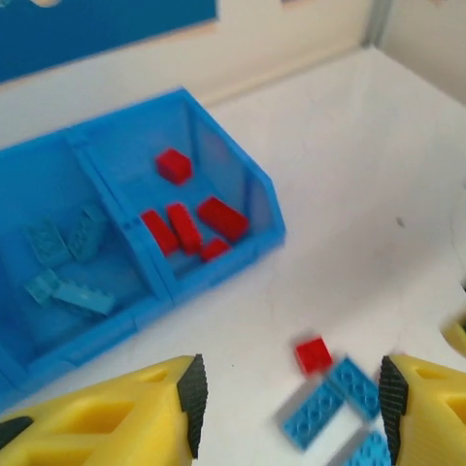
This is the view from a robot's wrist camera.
(1) Which way along the image's horizontal axis does the blue brick at (302, 427) need to go to meet the red lego at (216, 214)? Reply with left or right.
Solution: Left
(2) Is the blue bin at (97, 162) beyond a 300 mm straight-line reach from the fingertips of the gripper? Return a boolean.
Solution: True
(3) To get to the blue bin at (97, 162), does the blue brick at (302, 427) need to travel up or down in the frame?
Solution: Up
